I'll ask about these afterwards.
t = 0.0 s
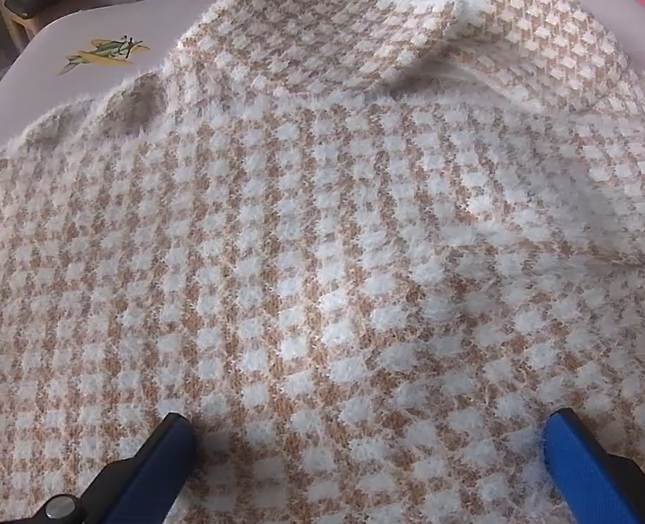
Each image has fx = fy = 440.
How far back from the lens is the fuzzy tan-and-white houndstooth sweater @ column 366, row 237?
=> 13.6cm.
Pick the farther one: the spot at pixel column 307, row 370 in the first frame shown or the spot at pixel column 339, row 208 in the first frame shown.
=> The spot at pixel column 339, row 208 in the first frame shown.
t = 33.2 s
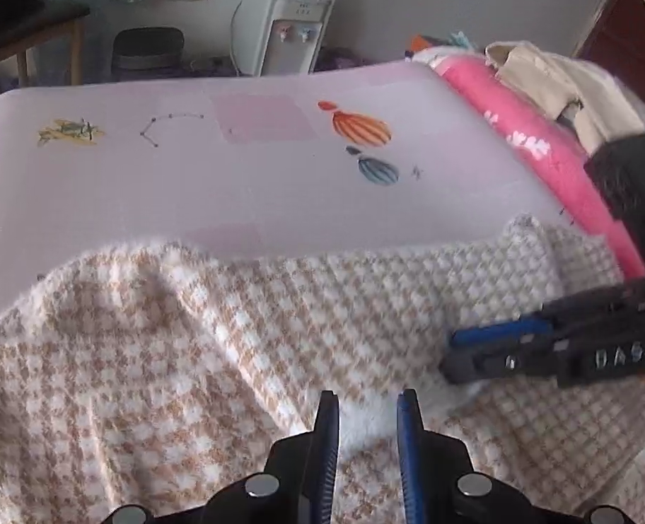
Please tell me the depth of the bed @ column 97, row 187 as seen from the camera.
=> 29.9cm.
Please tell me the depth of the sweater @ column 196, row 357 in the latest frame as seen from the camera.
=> 19.5cm.
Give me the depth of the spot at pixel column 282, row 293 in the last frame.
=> 22.1cm.
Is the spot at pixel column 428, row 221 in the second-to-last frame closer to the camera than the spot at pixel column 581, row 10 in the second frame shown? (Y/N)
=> Y.
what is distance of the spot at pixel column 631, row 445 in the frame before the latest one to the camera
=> 9.3cm.
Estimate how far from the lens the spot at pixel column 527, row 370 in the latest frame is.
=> 18.9cm.
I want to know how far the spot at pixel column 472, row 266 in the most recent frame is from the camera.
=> 27.4cm.
